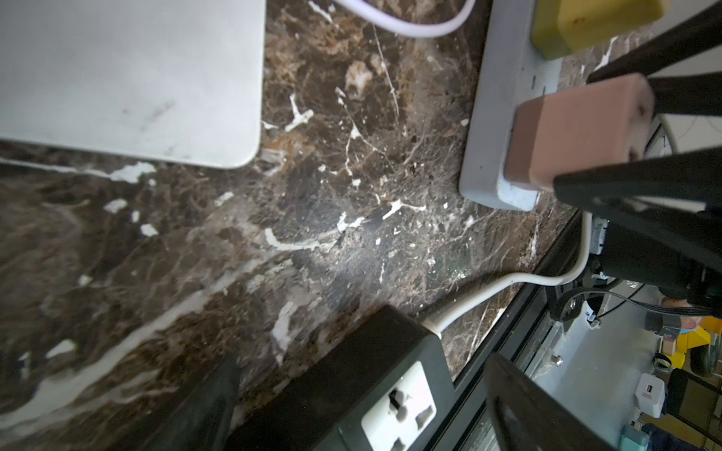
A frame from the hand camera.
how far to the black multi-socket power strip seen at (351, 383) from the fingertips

about 1.5 cm

